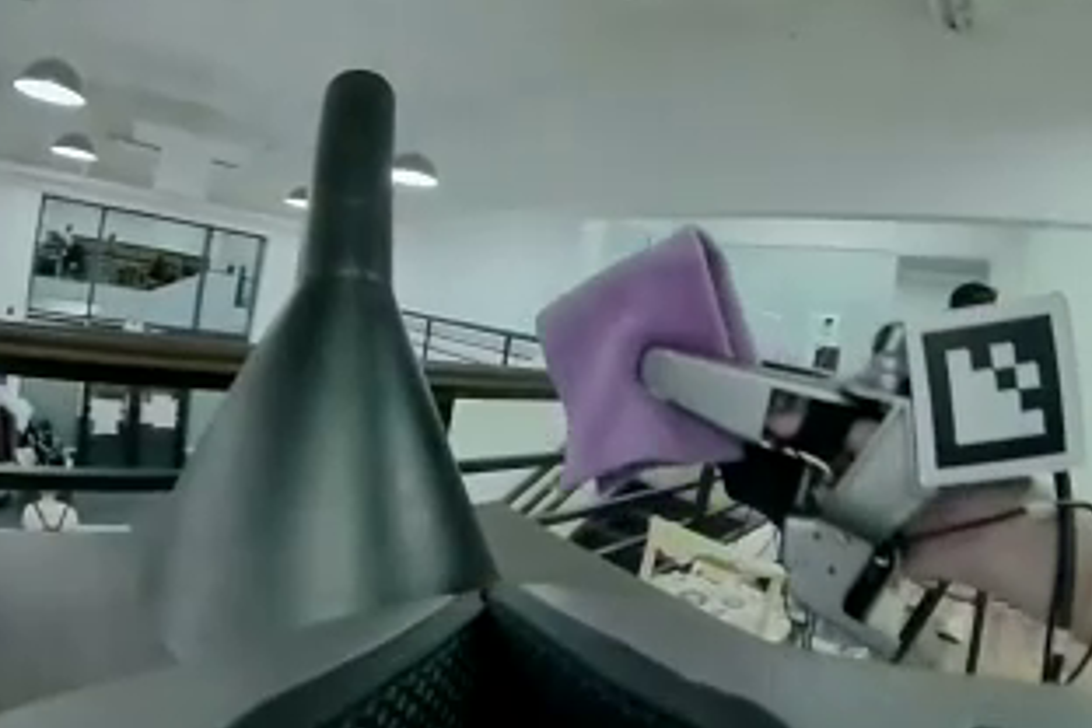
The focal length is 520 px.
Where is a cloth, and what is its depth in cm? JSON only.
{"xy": [673, 295], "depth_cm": 26.5}
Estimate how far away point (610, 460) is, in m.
0.273
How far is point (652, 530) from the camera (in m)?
1.251
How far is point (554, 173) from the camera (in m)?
4.464
